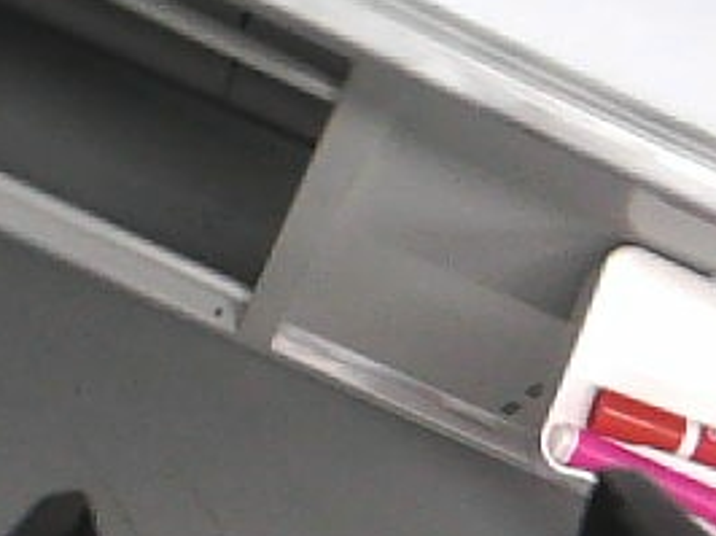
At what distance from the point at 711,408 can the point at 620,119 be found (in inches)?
6.91

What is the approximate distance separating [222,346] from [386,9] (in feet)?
2.731

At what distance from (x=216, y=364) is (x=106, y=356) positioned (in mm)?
93

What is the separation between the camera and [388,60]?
325 mm

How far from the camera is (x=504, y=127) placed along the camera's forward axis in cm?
33.8

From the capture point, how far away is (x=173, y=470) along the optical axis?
1.097m

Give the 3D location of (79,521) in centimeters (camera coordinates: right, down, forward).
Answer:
(-2.3, 2.1, 10.9)

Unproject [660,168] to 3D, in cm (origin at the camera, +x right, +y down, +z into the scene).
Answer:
(7.6, -2.5, 32.9)

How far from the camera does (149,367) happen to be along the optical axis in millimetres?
1119

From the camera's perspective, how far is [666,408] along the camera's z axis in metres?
0.465

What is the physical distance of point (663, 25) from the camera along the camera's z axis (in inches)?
12.15

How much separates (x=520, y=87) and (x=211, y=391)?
2.713 feet

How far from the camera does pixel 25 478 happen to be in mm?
1074

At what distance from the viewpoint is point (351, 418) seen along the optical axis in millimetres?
1138

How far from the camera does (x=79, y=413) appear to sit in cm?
109.6

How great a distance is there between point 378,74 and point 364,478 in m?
0.819

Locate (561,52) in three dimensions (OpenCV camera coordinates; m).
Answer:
(0.050, -0.053, 0.321)
